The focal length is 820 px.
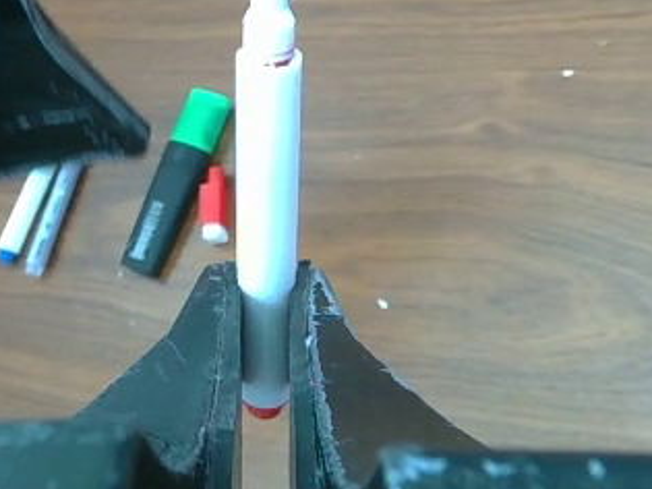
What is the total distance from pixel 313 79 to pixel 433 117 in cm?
7.3

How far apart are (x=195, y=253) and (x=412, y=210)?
0.389ft

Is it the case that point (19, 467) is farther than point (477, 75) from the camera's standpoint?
No

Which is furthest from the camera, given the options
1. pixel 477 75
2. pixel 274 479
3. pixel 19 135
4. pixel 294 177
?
pixel 477 75

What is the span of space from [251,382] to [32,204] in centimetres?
38.1

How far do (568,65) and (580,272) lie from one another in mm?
102

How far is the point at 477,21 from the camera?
415mm

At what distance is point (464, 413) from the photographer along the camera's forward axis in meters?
0.359

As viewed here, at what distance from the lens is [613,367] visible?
1.129 feet

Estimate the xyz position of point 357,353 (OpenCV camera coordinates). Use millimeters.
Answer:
(4, 13, 104)

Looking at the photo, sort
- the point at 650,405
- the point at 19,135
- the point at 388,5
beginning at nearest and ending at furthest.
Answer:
the point at 19,135 < the point at 650,405 < the point at 388,5

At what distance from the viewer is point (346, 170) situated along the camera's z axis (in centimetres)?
41.5

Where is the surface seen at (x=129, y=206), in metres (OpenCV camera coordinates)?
(-0.112, -0.022, 0.458)

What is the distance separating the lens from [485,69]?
40.5 centimetres

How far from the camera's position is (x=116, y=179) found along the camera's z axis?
466mm

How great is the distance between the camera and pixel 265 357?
0.428 feet

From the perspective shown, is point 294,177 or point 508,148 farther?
point 508,148

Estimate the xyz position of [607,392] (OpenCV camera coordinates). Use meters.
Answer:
(0.114, 0.060, 0.342)

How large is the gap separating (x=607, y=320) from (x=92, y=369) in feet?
0.848

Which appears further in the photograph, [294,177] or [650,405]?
[650,405]

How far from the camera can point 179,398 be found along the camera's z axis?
0.087 meters

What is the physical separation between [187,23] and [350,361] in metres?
0.421

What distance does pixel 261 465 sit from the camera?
1.262 feet
